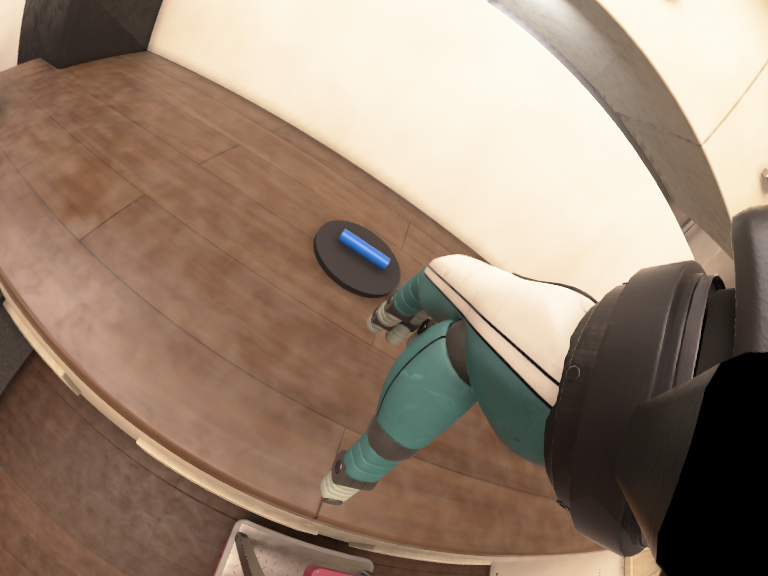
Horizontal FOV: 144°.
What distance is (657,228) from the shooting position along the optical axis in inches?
27.04

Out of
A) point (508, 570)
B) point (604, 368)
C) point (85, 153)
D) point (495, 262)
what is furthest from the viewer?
point (508, 570)

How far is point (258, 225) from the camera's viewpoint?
478 millimetres

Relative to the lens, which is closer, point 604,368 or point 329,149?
point 604,368

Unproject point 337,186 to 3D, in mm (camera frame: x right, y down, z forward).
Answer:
(-110, -241, 694)

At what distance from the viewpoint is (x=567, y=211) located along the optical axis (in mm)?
755

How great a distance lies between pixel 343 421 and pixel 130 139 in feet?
2.102

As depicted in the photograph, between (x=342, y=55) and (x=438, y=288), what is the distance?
0.794 metres

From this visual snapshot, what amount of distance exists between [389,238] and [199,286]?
42.8cm

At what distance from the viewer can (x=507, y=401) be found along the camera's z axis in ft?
0.203

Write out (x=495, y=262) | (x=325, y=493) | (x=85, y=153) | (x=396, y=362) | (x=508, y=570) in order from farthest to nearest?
1. (x=508, y=570)
2. (x=495, y=262)
3. (x=85, y=153)
4. (x=325, y=493)
5. (x=396, y=362)

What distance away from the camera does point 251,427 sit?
11.47 inches

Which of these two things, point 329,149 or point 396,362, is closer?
point 396,362

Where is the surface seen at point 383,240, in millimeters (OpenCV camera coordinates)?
(-1, -103, 660)

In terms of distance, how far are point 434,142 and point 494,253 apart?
15.03 inches

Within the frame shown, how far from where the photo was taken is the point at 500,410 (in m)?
0.065

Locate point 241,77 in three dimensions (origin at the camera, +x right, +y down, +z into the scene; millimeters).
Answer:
(-421, -622, 688)

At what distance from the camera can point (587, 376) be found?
44mm

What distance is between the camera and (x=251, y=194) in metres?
0.512

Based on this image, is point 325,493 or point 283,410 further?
point 283,410

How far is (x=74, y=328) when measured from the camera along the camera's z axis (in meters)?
0.216

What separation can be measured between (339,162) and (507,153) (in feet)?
1.478

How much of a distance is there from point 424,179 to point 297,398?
0.667 m
